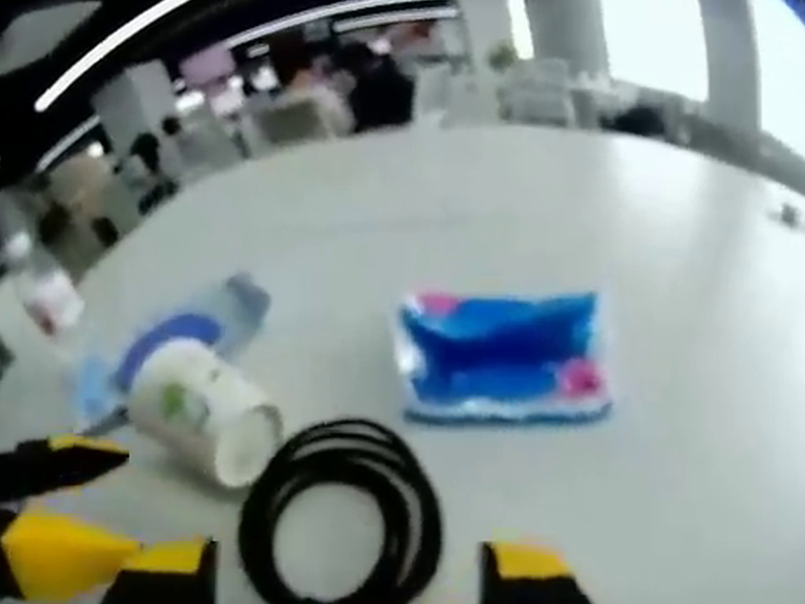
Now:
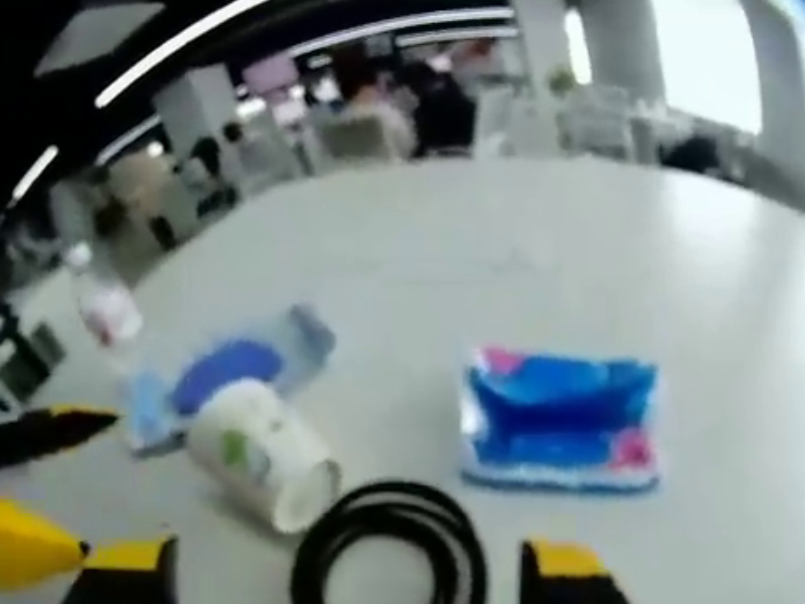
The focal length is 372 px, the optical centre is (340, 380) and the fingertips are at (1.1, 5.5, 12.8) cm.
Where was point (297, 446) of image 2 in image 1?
[235, 391]
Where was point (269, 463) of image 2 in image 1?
[208, 411]
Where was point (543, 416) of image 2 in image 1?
[484, 351]
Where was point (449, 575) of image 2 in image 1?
[400, 518]
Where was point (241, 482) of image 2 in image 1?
[181, 435]
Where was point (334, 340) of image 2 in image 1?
[270, 301]
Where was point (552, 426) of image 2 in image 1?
[494, 361]
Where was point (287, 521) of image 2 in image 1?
[230, 474]
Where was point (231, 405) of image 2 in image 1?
[169, 361]
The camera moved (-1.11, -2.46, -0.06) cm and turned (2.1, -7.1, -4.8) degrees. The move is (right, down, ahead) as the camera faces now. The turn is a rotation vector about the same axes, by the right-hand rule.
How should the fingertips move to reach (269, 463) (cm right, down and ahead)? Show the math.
In image 1: (208, 411)
Lens distortion: small
With the camera's turn undone = (208, 411) rotated by (-2.1, 7.1, 4.8) degrees = (255, 415)
Disparity in y = 415 - 463 = -48 px
Pixels from centre = 415 - 380 = 35 px
Depth = (focal length * move down - pixels from centre * move ahead) / disparity = (372 * (-2.46) - 35 * (-0.06)) / (-48) = (-915.12 - (-2.1)) / (-48) = -913.02 / (-48) = 19.0 cm
Right of the camera ≈ -3.7 cm
Down from the camera ≈ 4.4 cm
From the fingertips = (right, down, depth) - fingertips = (-3.7, 4.4, 19.0) - (1.1, 5.5, 12.8) = (-4.8, -1.1, 6.2) cm
Between the fingers? no
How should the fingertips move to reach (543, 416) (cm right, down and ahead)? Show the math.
In image 1: (484, 351)
Lens distortion: too large to triangulate
Estimated depth ≈ 20.3 cm
Right of the camera ≈ 12.5 cm
Down from the camera ≈ 2.2 cm
From the fingertips = (right, down, depth) - fingertips = (12.5, 2.2, 20.3) - (1.1, 5.5, 12.8) = (11.4, -3.3, 7.5) cm
Between the fingers? no
